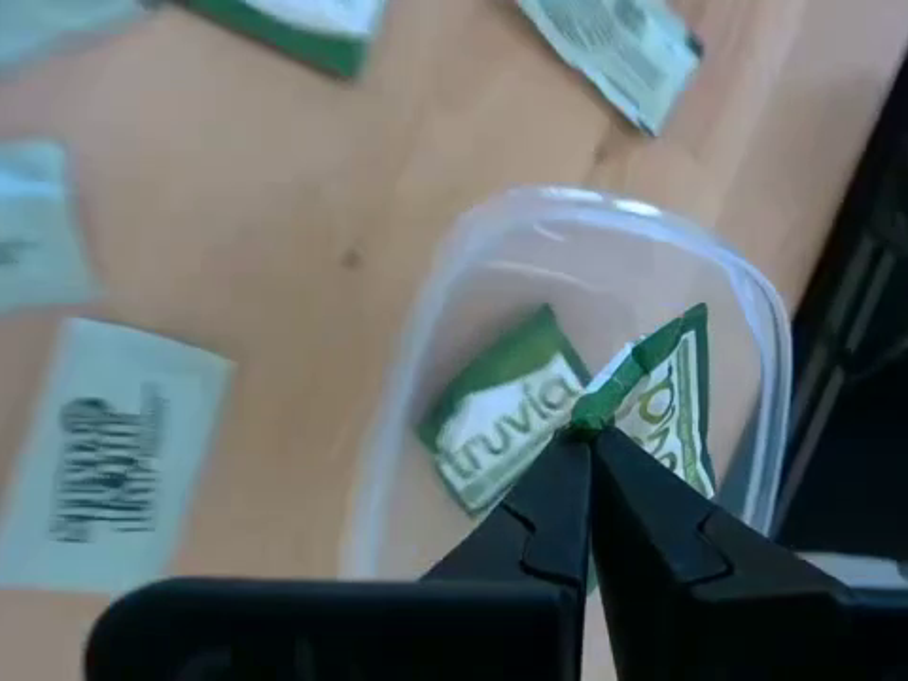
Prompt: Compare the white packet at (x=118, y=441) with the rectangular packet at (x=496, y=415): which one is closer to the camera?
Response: white packet

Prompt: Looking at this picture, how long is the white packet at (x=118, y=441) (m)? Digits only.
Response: 0.063

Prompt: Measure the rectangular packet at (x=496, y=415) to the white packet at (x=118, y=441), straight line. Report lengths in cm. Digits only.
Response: 9.3

